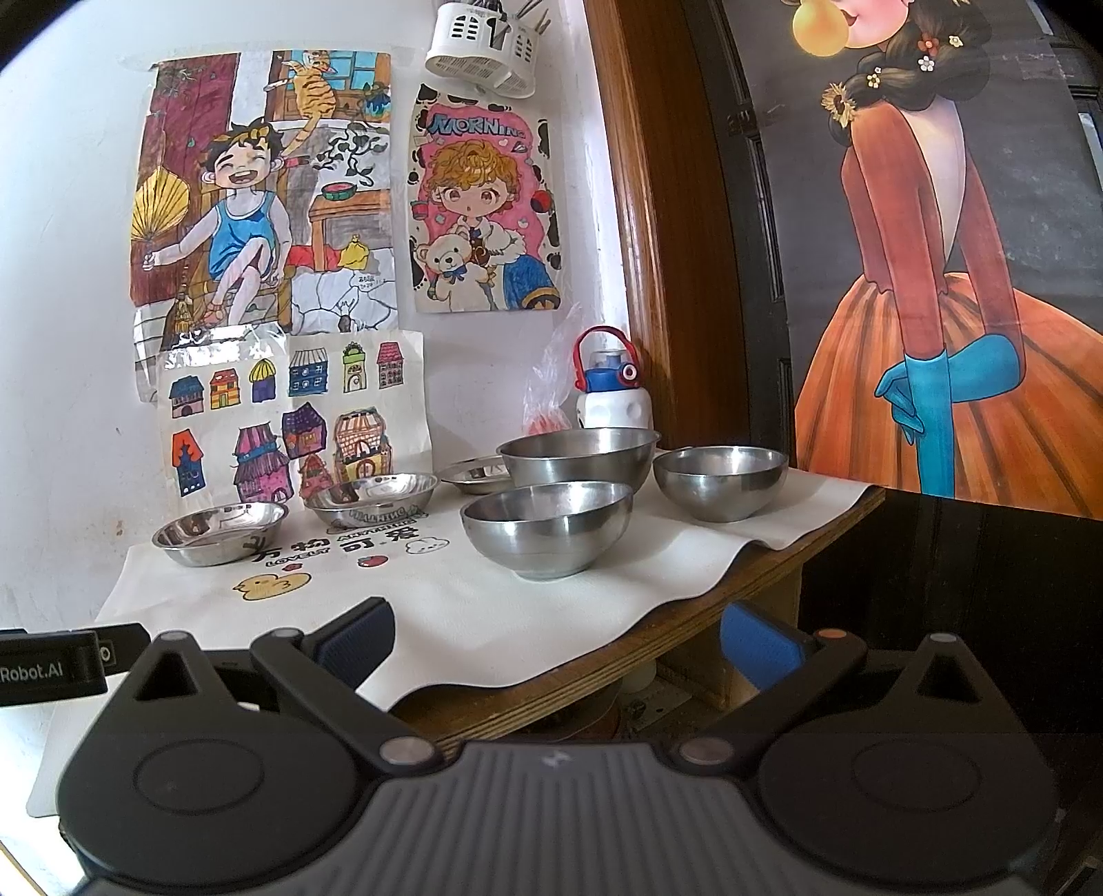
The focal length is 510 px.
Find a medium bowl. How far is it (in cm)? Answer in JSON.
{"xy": [547, 528], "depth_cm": 33.2}
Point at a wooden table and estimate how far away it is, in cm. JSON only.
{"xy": [690, 621], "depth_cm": 29.5}
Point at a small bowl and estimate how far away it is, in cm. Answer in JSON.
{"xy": [719, 481], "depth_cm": 40.7}
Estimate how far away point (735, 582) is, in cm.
33.1
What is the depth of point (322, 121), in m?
0.534
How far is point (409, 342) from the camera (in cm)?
67.4
